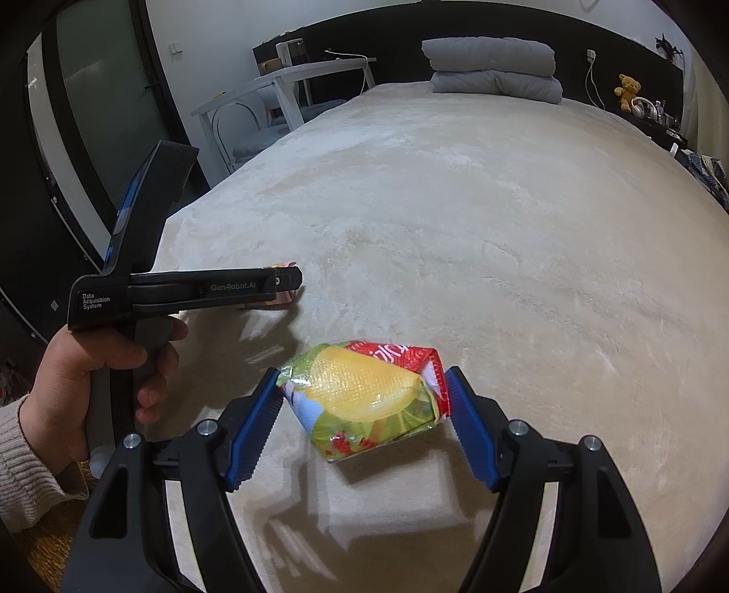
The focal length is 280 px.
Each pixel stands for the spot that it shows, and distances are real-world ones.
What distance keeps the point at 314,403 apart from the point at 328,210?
25.1 cm

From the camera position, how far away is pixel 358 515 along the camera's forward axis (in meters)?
0.120

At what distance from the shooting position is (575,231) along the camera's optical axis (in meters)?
0.212

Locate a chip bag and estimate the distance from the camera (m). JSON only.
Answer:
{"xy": [364, 402], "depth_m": 0.100}

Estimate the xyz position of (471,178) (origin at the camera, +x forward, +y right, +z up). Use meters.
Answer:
(0.308, 0.140, 0.158)

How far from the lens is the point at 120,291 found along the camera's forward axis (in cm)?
10.0

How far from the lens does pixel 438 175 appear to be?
32.3 cm

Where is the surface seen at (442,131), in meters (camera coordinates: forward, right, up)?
(0.469, 0.165, 0.345)

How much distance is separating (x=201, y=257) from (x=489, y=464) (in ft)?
1.173

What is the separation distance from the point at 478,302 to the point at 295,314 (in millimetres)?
140

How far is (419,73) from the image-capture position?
1.220 m

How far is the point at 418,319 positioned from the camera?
0.191 metres

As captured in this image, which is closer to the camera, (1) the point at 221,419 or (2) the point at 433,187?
(1) the point at 221,419

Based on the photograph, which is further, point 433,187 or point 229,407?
point 433,187

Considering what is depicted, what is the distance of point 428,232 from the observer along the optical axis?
247mm

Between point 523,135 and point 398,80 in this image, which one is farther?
point 398,80

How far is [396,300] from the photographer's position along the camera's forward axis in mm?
206

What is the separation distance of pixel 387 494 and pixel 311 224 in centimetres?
26.2
